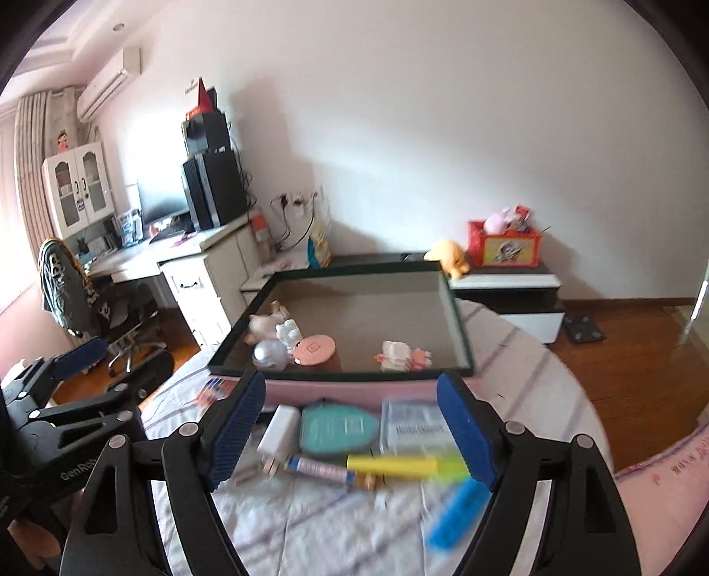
front-most of the white charger seen at (279, 428), the white figurine seen at (288, 333) = the white charger
front-most of the teal oval case seen at (339, 428), the yellow marker seen at (399, 468) = the yellow marker
front-most of the small white-pink toy seen at (401, 356), the baby doll seen at (262, 326) = the small white-pink toy
front-most of the rose-gold tin seen at (313, 349), the surface at (304, 262) = the rose-gold tin seen at (313, 349)
front-most of the surface at (319, 248), the surface at (340, 285) = the surface at (340, 285)
front-most of the surface at (329, 319), the surface at (458, 212) = the surface at (329, 319)
distance from camera to the surface at (235, 279) = 1.212m
the surface at (561, 386) z-depth = 0.228m
